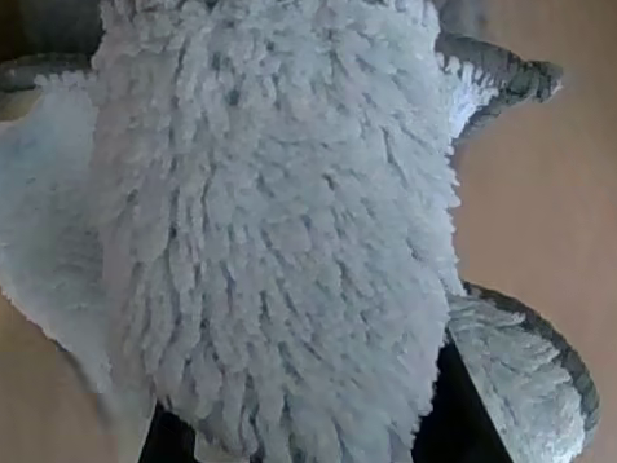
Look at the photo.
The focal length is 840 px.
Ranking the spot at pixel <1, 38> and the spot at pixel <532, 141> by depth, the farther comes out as the spot at pixel <532, 141>.
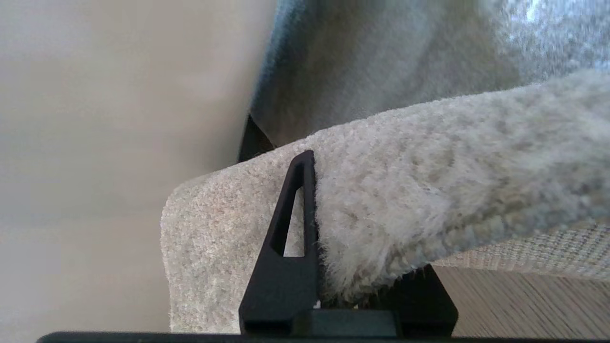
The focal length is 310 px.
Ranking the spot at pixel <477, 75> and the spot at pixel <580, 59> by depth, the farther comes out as the spot at pixel <477, 75>.
